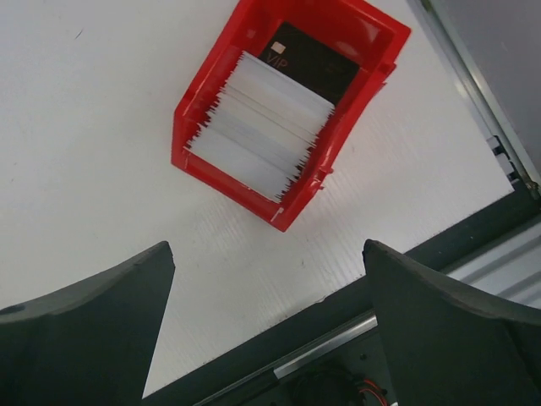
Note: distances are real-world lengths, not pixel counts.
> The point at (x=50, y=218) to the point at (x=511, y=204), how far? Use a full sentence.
The 3D distance between the point at (x=50, y=218) and the point at (x=511, y=204) comes to 46.6 cm.
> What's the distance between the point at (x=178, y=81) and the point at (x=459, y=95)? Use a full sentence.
The segment joining the point at (x=178, y=81) and the point at (x=459, y=95) has a length of 27.9 cm.
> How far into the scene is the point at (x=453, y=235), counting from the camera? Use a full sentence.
In this image, the depth of the point at (x=453, y=235) is roughly 32.4 cm.
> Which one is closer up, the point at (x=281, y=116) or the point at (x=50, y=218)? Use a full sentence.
Of the point at (x=281, y=116) and the point at (x=50, y=218), the shallower in depth is the point at (x=281, y=116).
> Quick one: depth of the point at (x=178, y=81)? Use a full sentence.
In camera coordinates, the point at (x=178, y=81) has a depth of 34.6 cm.
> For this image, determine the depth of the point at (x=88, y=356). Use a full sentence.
By my estimate, the point at (x=88, y=356) is 8.1 cm from the camera.
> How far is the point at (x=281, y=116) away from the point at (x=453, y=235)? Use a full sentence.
As the crow flies, the point at (x=281, y=116) to the point at (x=453, y=235) is 20.7 cm.
